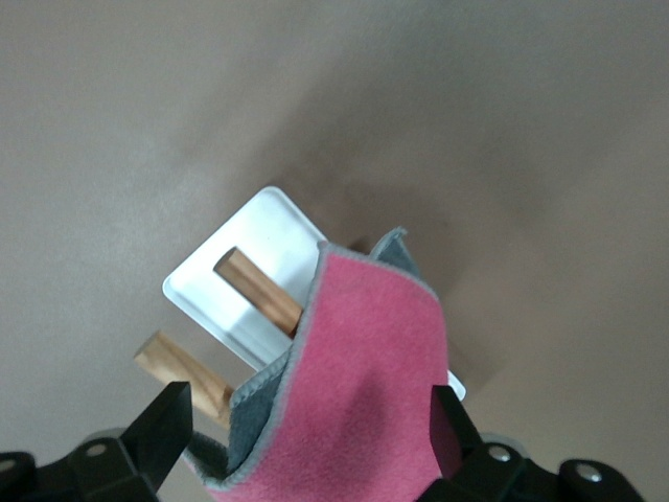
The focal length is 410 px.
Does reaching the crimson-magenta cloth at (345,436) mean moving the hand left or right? right
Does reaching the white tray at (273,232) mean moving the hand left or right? left
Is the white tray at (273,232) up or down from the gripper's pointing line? up
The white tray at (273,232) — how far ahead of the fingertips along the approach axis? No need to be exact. about 4 in
